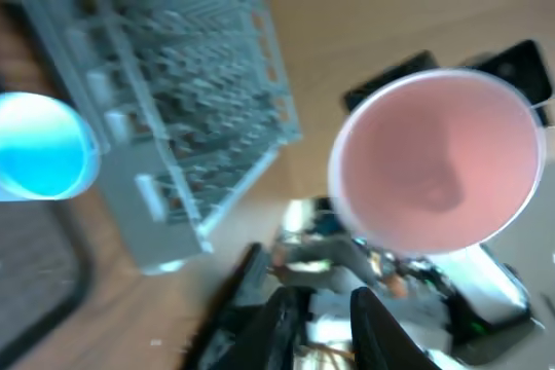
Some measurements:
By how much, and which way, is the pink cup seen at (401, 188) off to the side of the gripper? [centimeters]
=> 3.9 centimeters right
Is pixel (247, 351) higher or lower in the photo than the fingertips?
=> lower
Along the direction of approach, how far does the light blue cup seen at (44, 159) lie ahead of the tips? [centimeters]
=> 16.8 centimeters
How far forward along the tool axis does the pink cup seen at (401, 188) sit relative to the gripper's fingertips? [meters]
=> 0.071 meters
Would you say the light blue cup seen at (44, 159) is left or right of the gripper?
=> left
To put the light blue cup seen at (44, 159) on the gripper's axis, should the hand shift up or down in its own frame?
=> down
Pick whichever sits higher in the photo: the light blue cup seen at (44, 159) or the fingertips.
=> the light blue cup seen at (44, 159)
